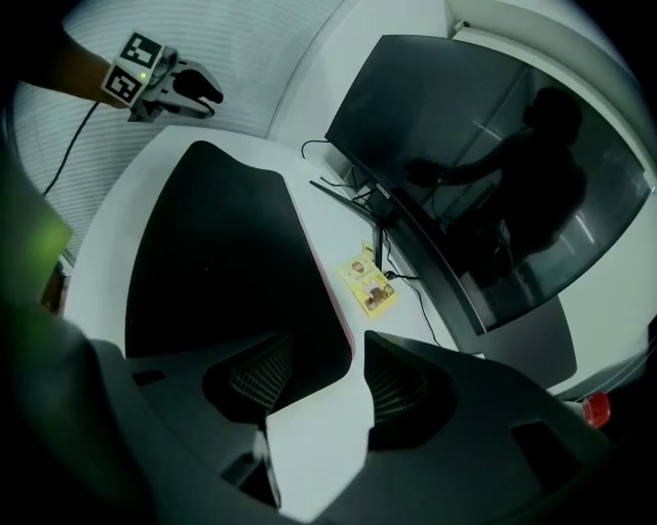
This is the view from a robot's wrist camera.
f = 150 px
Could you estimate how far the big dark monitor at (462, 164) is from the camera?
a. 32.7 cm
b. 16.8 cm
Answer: b
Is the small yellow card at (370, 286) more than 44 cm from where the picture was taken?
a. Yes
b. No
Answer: b
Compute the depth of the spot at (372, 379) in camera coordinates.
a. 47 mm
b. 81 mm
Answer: b
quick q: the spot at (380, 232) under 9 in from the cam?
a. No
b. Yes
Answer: a
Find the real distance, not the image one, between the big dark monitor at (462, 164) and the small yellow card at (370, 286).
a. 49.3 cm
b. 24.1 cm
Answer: b
